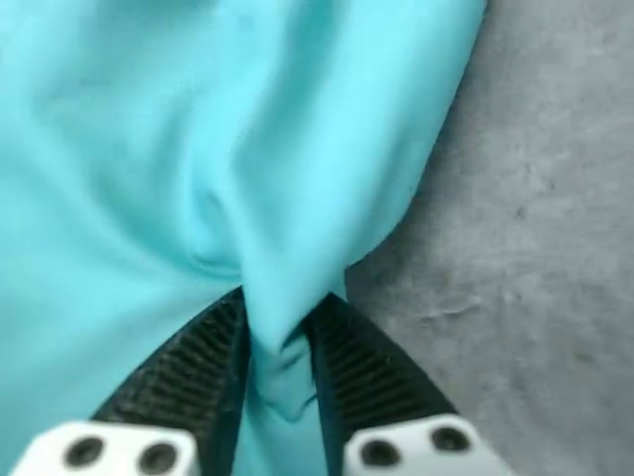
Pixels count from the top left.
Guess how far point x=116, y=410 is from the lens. 8.3cm
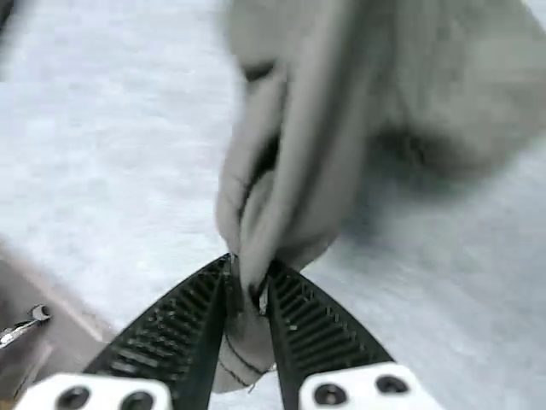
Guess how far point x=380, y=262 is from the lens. 26.3cm
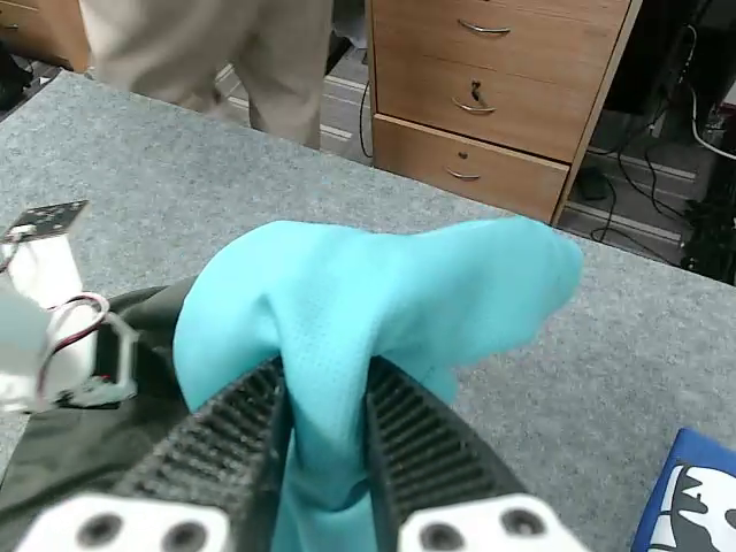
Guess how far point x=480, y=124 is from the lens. 99.6cm
